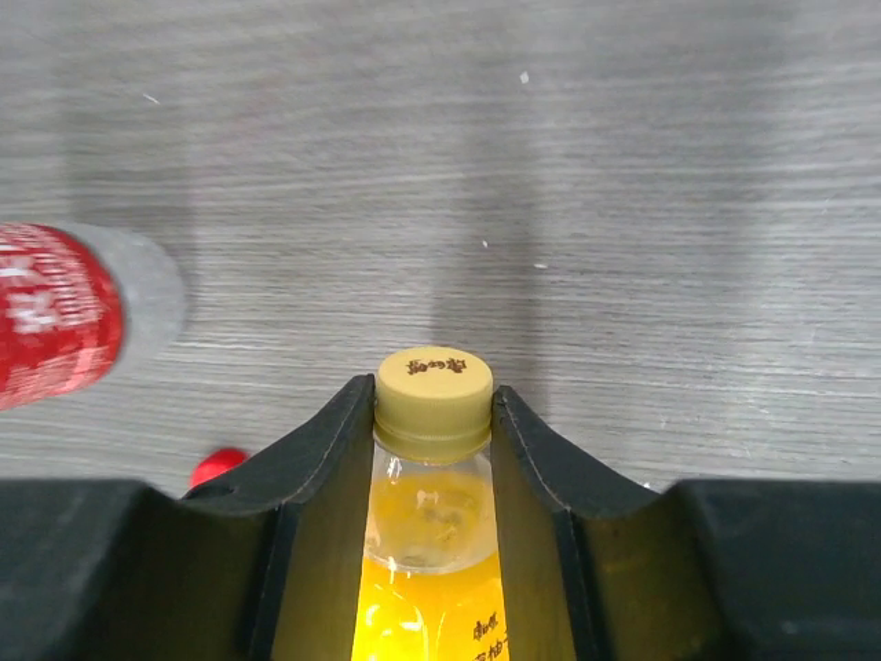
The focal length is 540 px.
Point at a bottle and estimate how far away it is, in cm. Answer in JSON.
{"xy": [92, 303], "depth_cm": 18.2}
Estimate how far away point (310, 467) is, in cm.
8.6
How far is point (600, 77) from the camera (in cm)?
17.7
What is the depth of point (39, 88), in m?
0.23
